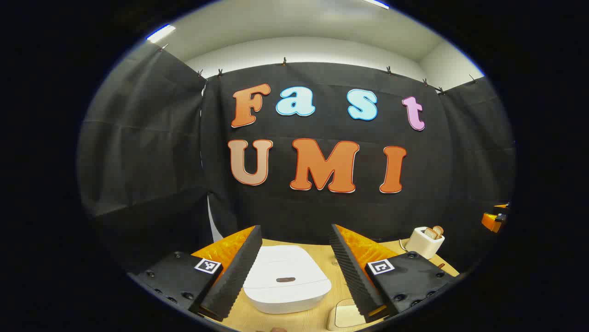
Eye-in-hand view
Operator: In this picture, how far from the camera is the surface at 380,200 in cm? Digits only.
Robot: 74.2
Operator: How far from the surface at 187,148 is the surface at 346,189 in cm? Digits only.
Robot: 103.4
Operator: Is the separation between the surface at 227,114 and the camera under 150 centimeters?
Robot: Yes
Operator: What distance separates the surface at 346,189 from the camera in cm? Digits only.
Robot: 77.2
Operator: Nearer to camera: the surface at 187,148, or the surface at 274,248?
Robot: surface at 274,248
Operator: Along the viewing direction, how far away is the surface at 308,197 in cm? Digits only.
Robot: 81.6
Operator: Estimate the distance from the camera to the surface at 383,70. (Unit: cm) Digits only.
Robot: 67.6
